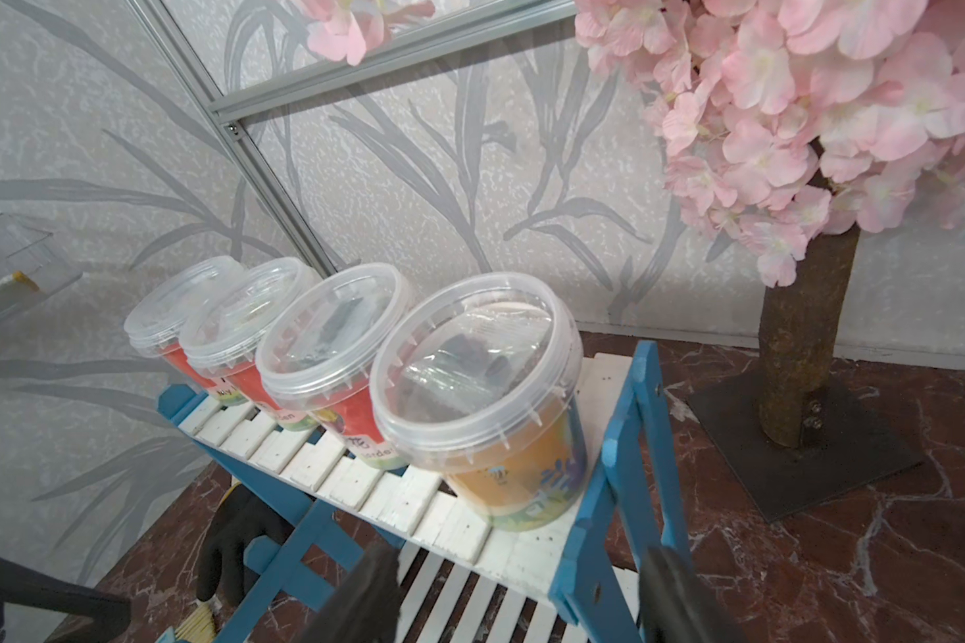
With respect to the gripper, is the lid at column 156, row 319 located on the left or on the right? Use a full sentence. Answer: To reach the lid at column 156, row 319, the hand has to go left.
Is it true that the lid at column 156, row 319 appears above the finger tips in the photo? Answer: Yes.
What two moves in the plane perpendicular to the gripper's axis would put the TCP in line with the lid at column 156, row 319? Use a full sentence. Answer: The in-plane displacement from the gripper axis to the lid at column 156, row 319 amounts to 206mm to the left and 28mm down.
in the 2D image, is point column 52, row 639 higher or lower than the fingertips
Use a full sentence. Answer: In the 2D image, point column 52, row 639 appears lower than the fingertips.
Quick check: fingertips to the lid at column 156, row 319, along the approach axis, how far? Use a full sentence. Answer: The fingertips would come level with the lid at column 156, row 319 after a forward move of 158mm.
